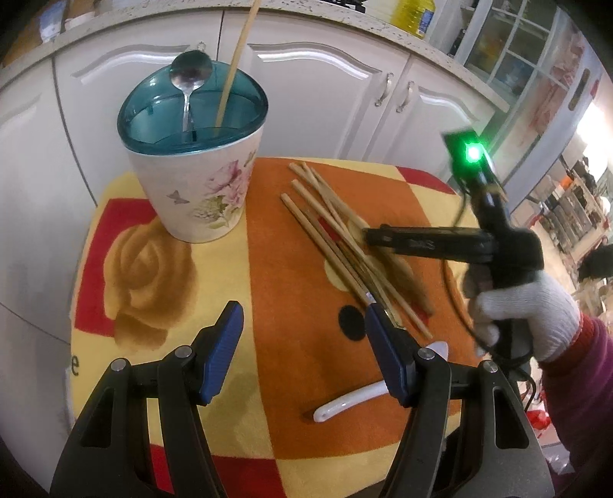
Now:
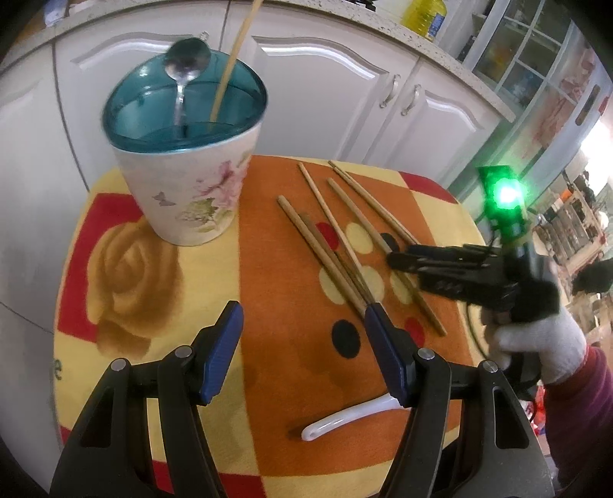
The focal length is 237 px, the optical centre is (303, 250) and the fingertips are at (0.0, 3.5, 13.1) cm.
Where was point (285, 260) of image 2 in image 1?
[290, 253]
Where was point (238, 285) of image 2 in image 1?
[248, 277]
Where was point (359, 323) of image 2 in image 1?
[363, 310]
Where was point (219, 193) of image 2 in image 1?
[229, 190]
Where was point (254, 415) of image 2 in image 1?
[268, 398]
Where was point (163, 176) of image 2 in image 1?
[176, 176]
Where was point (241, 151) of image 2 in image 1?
[247, 152]
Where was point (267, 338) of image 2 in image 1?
[276, 325]
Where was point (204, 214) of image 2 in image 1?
[215, 211]
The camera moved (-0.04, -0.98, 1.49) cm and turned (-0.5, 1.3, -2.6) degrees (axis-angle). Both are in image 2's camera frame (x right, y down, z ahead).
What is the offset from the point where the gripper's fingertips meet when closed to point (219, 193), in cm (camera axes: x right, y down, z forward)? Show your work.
Same point in image 1: (229, 190)
Lens distortion: small
With the camera's turn undone = (229, 190) rotated by (0.5, -1.3, 2.6) degrees = (226, 184)
Parallax in y = 184 - 193 = -9 px, too small to triangulate
Depth by eye: about 15.5 cm
Right of the camera: about -5.9 cm
Down from the camera: about -4.0 cm
Offset = (right, down, depth) - fingertips = (-5.9, -4.0, 15.5) - (0.0, 3.5, 13.1) = (-5.9, -7.5, 2.4) cm
Between the fingers? no
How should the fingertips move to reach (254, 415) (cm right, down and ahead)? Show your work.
Same point in image 1: (268, 398)
Lens distortion: too large to triangulate
Depth by eye: about 14.0 cm
Right of the camera: about -3.5 cm
Down from the camera: about 12.0 cm
Offset = (right, down, depth) - fingertips = (-3.5, 12.0, 14.0) - (0.0, 3.5, 13.1) = (-3.5, 8.5, 0.9) cm
Between the fingers? no
